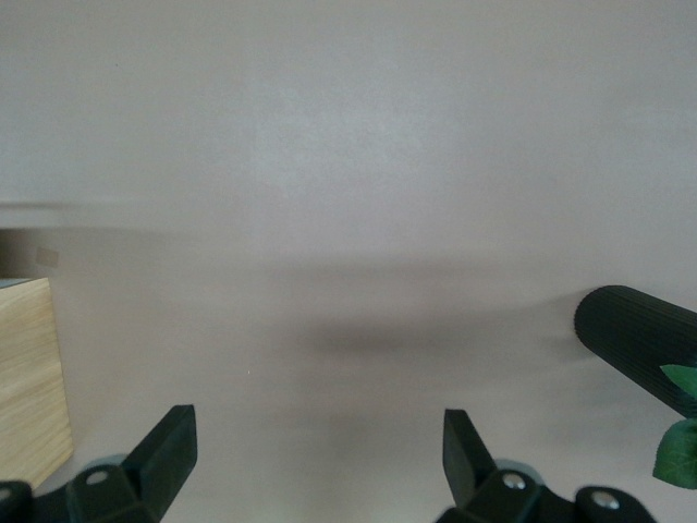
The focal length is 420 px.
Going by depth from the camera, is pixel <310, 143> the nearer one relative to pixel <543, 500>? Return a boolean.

False

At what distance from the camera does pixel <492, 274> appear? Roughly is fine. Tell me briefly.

Roughly 21 inches.

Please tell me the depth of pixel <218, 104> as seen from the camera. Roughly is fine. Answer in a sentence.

The depth is 20 inches.

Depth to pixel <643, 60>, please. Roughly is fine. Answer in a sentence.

Its depth is about 20 inches.

